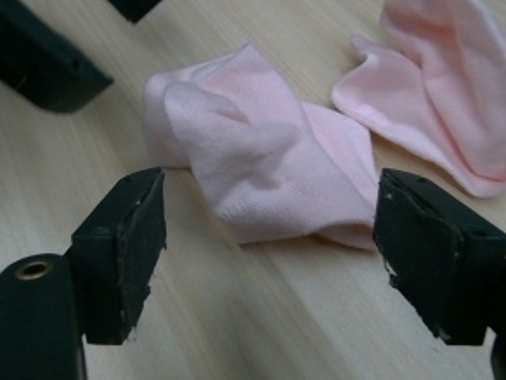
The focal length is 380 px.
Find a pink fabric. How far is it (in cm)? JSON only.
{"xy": [276, 153], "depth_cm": 13.0}
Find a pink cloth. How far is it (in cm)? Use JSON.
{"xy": [434, 94], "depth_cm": 17.7}
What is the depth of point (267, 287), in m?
0.138
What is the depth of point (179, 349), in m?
0.126
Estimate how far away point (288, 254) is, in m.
0.144
